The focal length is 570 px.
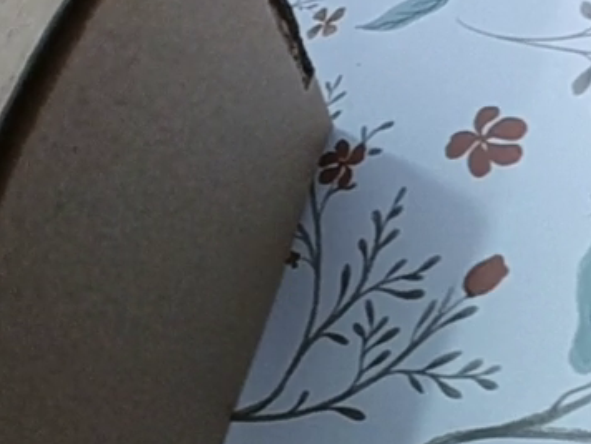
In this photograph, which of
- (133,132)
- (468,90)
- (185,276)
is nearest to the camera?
(133,132)

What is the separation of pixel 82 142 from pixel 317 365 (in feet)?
0.235

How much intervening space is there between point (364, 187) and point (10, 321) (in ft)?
0.278

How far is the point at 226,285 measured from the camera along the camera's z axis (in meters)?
0.110

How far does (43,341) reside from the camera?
67mm

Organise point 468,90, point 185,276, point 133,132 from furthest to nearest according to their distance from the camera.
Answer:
point 468,90
point 185,276
point 133,132

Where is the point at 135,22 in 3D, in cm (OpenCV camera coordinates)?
(-2.1, -2.6, 6.8)

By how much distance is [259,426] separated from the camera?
0.121 m

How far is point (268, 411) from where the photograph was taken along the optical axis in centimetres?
12.1

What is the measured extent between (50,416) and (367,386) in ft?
0.203

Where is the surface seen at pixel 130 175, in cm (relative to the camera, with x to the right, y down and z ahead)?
(-2.3, -0.7, 7.7)

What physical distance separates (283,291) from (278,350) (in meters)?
0.014

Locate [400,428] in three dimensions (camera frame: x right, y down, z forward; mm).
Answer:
(19, 39, 101)

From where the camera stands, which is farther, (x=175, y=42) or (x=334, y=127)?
(x=334, y=127)

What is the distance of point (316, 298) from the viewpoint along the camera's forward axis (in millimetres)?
124

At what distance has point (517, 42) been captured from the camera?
116mm

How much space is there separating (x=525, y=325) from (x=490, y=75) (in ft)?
0.185

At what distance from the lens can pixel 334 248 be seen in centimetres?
12.5

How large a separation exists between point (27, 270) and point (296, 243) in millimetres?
78

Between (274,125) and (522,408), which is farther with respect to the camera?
(274,125)

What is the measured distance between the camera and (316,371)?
117 millimetres

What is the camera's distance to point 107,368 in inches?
3.20
